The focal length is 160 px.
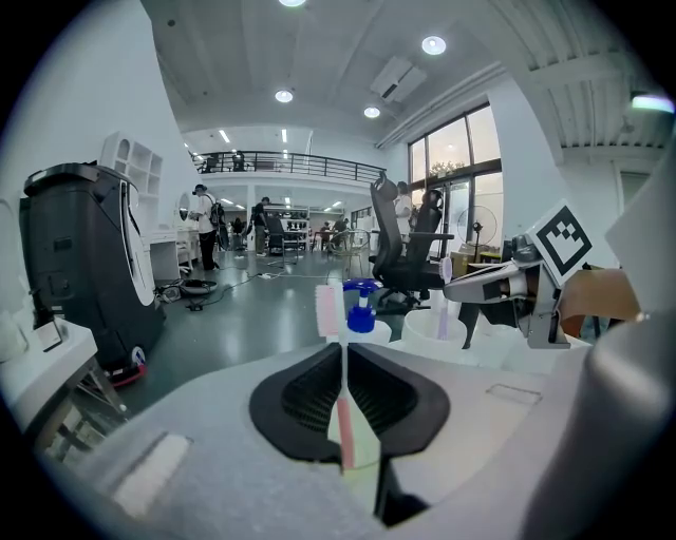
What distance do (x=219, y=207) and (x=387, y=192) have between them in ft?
8.61

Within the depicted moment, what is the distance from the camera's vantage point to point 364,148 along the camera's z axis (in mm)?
5509

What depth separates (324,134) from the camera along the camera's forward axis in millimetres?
5087

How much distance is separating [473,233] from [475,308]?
4.25m

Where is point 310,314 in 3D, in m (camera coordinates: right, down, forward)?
(-0.255, 0.420, 1.317)

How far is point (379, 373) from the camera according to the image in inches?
2.82

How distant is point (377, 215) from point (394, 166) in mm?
5995

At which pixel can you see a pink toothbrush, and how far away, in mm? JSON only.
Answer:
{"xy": [331, 312], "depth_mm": 98}

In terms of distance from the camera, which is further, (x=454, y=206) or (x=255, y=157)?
(x=255, y=157)

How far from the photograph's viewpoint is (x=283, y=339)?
0.97 m

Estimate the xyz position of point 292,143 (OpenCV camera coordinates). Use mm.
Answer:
(-1951, -4991, 5438)

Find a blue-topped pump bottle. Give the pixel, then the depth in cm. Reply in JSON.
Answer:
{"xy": [360, 312], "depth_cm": 16.5}

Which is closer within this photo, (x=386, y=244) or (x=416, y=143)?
(x=386, y=244)

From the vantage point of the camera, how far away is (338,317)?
0.10m

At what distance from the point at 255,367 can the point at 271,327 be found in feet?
3.87

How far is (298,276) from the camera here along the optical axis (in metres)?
2.41

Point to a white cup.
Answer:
(428, 331)

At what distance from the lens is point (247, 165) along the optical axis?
15.075ft

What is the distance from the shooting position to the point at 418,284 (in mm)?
872

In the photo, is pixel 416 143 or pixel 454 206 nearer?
pixel 454 206
